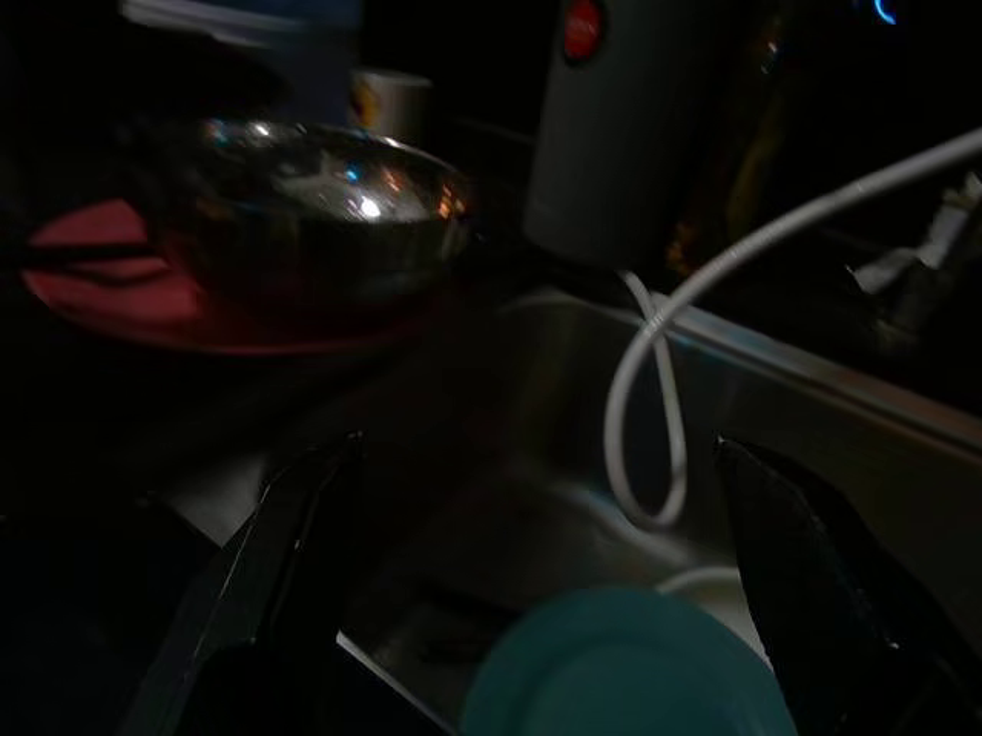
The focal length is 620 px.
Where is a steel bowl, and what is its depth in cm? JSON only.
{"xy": [384, 230], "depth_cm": 25.5}
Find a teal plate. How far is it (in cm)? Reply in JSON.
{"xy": [602, 663], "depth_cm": 39.0}
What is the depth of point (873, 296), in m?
0.46
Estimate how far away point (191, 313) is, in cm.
29.0
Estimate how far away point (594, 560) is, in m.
0.49
